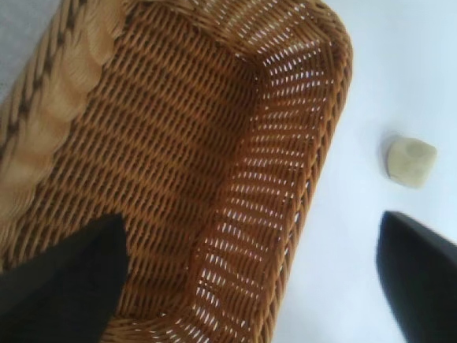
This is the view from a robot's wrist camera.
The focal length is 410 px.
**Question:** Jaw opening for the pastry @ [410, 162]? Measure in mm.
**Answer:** 54

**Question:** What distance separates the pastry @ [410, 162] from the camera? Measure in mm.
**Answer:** 482

